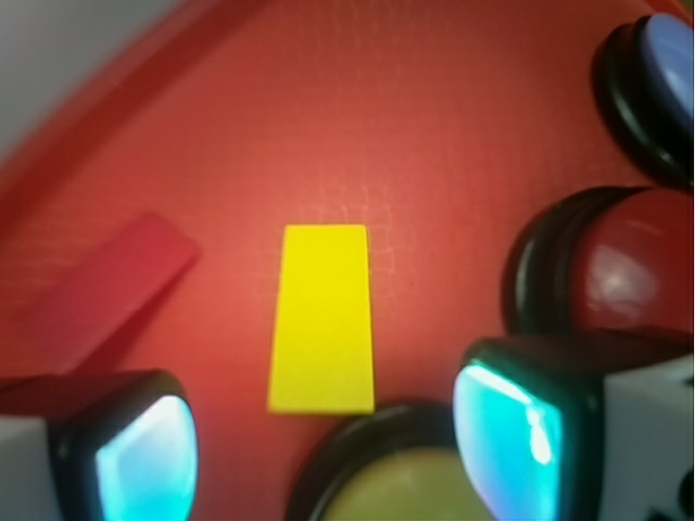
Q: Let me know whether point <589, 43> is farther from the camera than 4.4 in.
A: yes
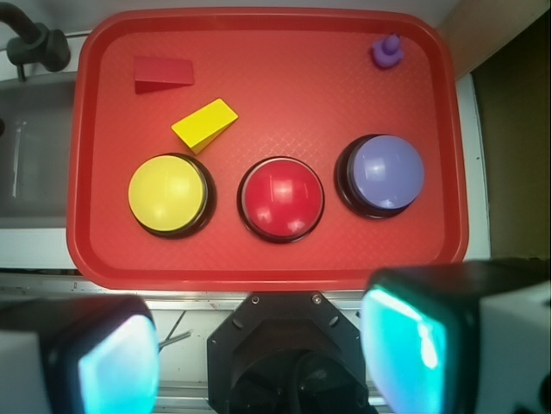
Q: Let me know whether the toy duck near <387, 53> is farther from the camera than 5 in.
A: yes
